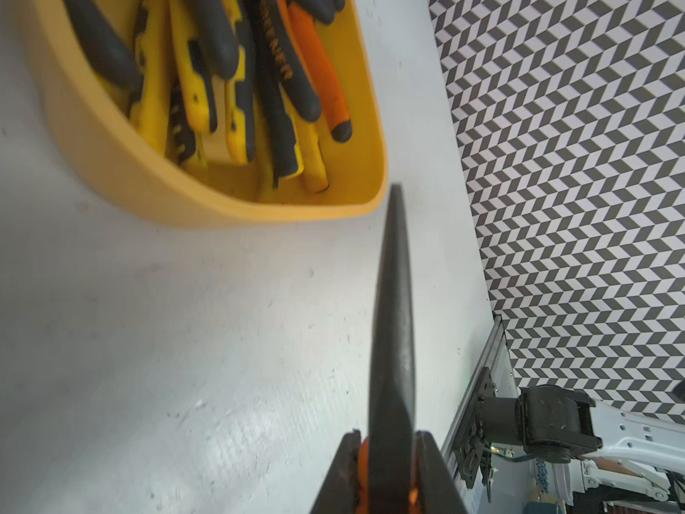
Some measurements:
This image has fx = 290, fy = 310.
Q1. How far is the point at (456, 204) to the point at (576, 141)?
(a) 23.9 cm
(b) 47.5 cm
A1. (a)

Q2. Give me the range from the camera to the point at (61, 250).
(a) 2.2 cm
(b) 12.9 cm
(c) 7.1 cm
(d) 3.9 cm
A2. (b)

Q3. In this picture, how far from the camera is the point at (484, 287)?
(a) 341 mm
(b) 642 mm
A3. (b)

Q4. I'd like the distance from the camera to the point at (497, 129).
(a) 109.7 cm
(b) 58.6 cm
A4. (b)

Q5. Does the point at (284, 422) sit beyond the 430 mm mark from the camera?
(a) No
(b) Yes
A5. (a)

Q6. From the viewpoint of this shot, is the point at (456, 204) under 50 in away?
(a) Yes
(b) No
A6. (a)

